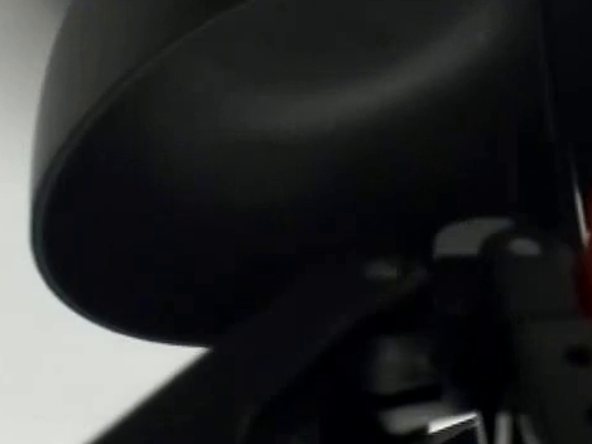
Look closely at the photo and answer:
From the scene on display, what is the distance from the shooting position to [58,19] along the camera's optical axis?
0.795ft

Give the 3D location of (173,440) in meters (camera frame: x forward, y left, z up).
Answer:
(0.094, 0.012, -0.021)

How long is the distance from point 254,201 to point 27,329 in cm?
14.1

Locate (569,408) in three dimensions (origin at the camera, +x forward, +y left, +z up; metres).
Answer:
(0.086, -0.026, -0.018)

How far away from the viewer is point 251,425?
0.096 m

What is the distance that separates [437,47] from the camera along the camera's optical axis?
0.250 metres

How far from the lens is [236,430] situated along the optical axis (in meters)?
0.094

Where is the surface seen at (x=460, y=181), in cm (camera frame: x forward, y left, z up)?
(26.9, -4.8, 1.2)

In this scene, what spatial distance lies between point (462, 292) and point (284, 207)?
0.469 feet

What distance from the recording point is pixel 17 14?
9.39 inches

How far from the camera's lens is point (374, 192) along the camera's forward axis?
27.1 cm

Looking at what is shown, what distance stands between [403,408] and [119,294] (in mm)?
118

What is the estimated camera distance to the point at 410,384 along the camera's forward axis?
0.400 ft

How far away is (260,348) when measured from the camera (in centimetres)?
10.8

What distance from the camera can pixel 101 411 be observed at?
43.0 cm
